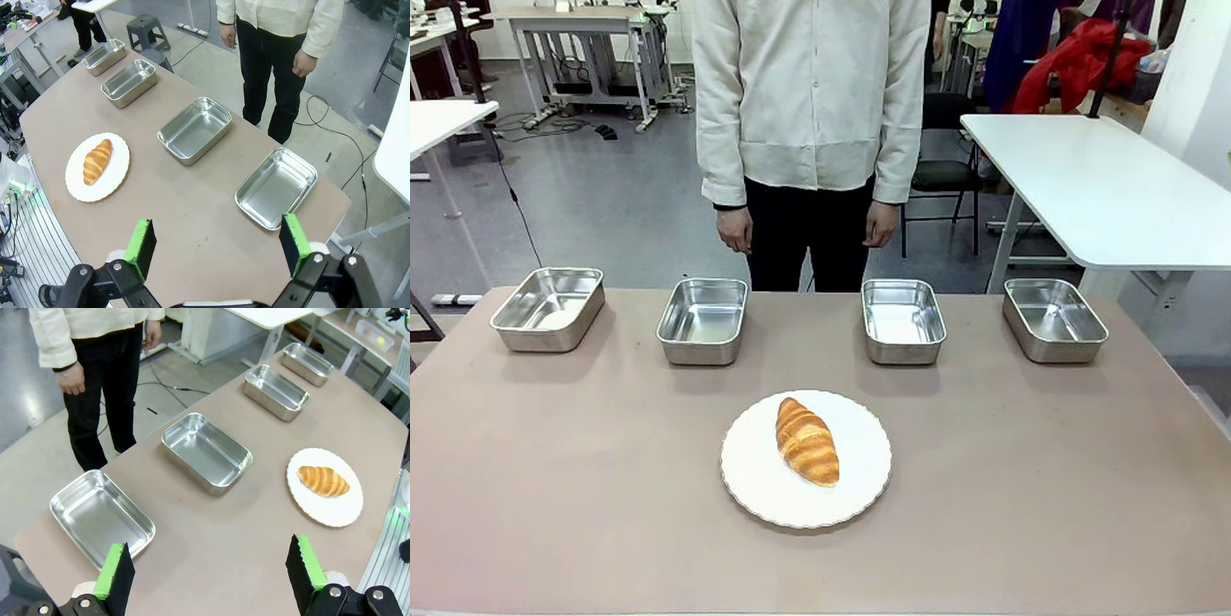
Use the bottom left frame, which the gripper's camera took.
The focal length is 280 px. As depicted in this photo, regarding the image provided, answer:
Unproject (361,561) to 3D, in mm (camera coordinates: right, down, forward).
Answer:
(372, 229, 560)

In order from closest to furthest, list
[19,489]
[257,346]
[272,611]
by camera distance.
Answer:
[272,611] → [19,489] → [257,346]

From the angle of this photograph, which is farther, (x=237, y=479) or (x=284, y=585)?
(x=237, y=479)

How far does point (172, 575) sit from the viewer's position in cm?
47.7

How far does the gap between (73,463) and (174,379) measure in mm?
1031

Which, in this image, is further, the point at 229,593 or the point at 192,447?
the point at 192,447

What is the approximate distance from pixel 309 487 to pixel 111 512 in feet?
1.480

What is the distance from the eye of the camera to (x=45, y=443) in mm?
1605

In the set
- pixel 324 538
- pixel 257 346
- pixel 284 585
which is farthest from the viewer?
pixel 257 346

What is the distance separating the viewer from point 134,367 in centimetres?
109.0

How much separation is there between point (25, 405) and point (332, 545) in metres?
2.095

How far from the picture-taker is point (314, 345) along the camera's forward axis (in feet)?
8.928

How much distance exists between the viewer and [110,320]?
29.42 inches

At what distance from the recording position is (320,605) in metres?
0.082

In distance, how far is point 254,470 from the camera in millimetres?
651

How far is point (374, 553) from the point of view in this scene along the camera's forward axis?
28.56 inches

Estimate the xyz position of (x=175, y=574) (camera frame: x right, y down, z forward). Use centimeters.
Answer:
(-5.3, 20.5, 48.0)

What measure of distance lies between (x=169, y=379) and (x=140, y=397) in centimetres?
30.3

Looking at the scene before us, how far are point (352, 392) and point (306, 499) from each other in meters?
0.589

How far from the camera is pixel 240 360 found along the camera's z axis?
2482 millimetres

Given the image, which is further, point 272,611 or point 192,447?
point 192,447

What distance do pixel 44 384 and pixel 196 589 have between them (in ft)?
6.798

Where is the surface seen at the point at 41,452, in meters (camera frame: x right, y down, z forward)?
(-1.030, -0.067, 1.565)
